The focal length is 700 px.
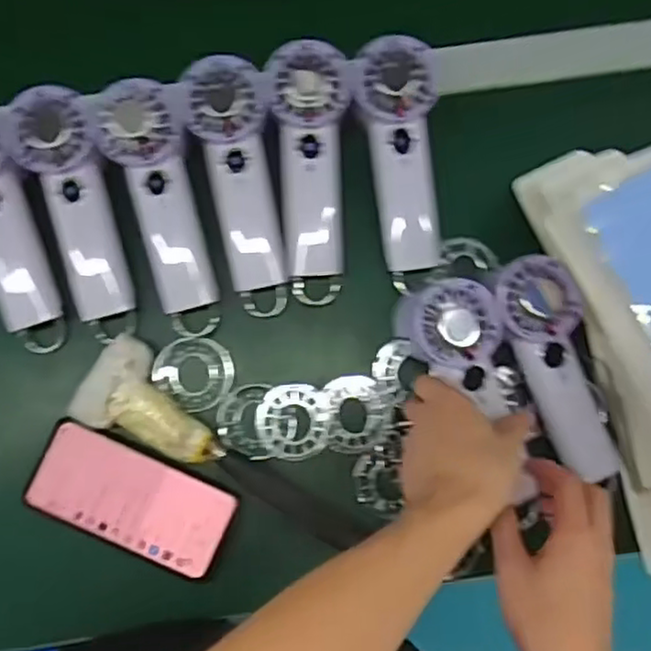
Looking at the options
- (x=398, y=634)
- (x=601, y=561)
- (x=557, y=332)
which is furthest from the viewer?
(x=557, y=332)

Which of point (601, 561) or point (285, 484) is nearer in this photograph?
point (601, 561)

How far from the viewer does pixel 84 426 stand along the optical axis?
533 mm

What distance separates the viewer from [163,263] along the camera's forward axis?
0.54 metres

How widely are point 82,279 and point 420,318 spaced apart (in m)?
0.26

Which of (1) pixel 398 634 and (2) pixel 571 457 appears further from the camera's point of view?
(2) pixel 571 457

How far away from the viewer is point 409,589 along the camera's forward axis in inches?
13.22

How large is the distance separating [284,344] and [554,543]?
245 mm

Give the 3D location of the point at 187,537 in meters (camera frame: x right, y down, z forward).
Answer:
(-0.107, 0.164, 0.539)

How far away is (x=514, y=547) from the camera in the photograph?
1.479ft

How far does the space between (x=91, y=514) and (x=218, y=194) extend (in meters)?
0.27

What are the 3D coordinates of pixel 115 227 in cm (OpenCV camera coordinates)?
(-16.6, -7.7, 55.0)

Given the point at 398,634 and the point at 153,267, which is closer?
the point at 398,634

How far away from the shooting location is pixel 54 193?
1.756 feet

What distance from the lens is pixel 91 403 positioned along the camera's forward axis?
1.726ft

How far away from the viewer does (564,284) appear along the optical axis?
511 mm

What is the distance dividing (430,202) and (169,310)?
22.3 cm

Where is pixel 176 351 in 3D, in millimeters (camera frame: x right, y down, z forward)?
(-119, 21, 554)

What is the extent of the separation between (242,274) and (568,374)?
262 millimetres

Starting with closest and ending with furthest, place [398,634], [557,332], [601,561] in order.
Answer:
1. [398,634]
2. [601,561]
3. [557,332]

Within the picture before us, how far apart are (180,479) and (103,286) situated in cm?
16.2

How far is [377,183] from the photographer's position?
55.0 cm

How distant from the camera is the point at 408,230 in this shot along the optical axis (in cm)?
55.3
